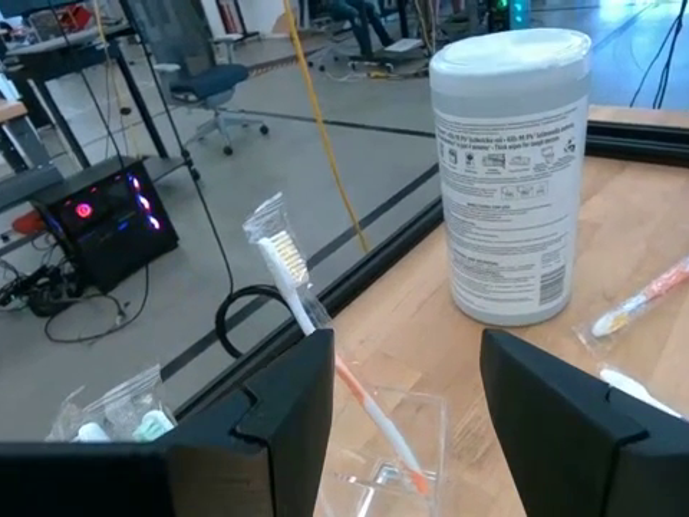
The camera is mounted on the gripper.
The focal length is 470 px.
> In the wrist view, how should the gripper be shifted to sit in line with the white lid at (541,55)? [cm]
Right by 10.0cm, up by 7.9cm.
> How far should I advance the hand so its fingertips are level with the white lid at (541,55)? [cm]
21.8cm.
